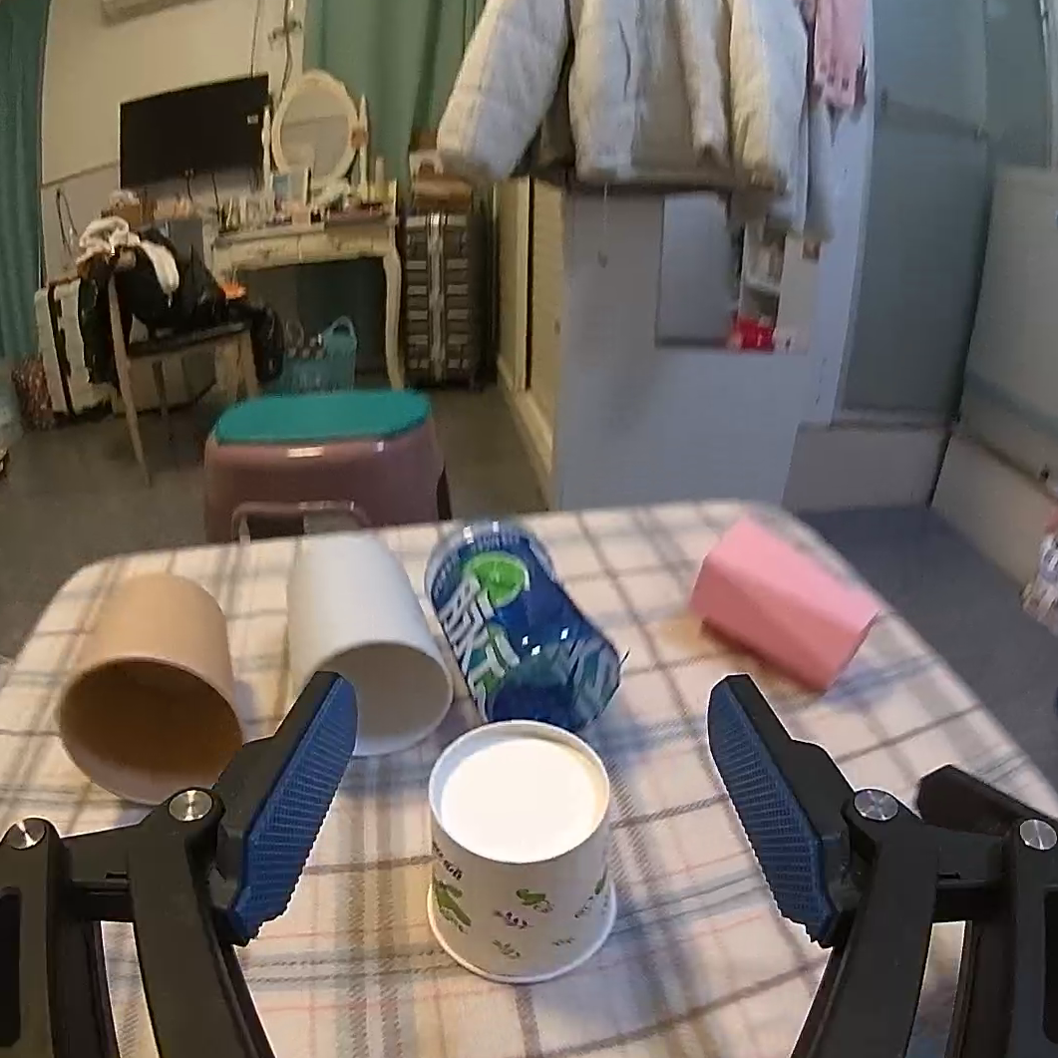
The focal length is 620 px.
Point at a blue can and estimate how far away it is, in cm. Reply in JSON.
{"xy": [519, 628], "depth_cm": 26.0}
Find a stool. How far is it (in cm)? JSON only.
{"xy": [325, 461], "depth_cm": 72.0}
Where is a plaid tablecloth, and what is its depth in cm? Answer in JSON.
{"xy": [653, 1019], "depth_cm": 16.0}
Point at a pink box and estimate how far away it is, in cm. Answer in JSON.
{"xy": [778, 603], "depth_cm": 30.4}
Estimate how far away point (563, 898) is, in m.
0.16
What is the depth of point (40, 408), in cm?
211.2
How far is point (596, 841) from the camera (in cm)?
15.7
